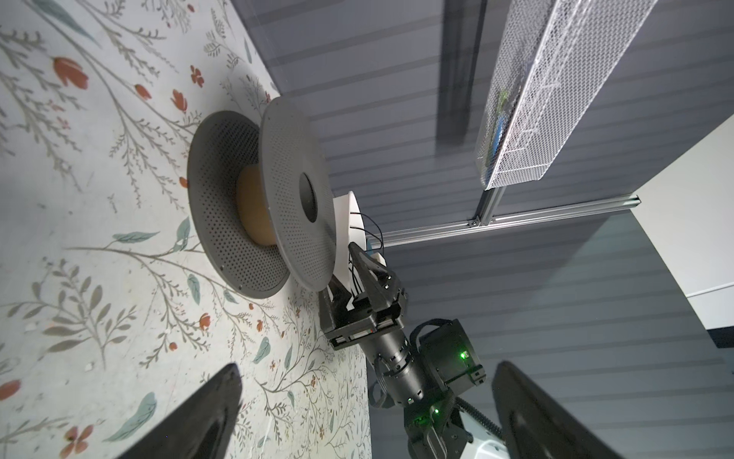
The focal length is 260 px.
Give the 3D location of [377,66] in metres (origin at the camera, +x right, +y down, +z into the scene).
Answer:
(0.016, -0.259, 0.437)

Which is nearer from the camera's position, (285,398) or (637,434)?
(285,398)

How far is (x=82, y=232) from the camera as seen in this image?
13.6cm

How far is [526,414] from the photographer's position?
75 mm

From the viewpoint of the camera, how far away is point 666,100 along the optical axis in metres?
0.534

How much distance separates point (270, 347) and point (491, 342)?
709 mm

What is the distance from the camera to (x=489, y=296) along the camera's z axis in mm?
831

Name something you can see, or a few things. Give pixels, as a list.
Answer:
- spool [258,206]

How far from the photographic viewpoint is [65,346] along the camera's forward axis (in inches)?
4.84

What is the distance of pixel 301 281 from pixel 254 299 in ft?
0.246

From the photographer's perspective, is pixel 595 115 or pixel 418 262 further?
pixel 418 262

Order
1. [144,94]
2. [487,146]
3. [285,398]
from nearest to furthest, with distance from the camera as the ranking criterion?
1. [144,94]
2. [285,398]
3. [487,146]

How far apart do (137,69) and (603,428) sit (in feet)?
3.475

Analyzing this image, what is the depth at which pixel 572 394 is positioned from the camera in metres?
0.689

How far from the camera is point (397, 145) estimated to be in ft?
1.954

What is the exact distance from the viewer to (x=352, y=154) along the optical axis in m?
0.609

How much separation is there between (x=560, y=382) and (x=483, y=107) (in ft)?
2.335

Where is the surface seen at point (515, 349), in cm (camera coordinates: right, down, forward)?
(43.5, 32.8, 75.7)
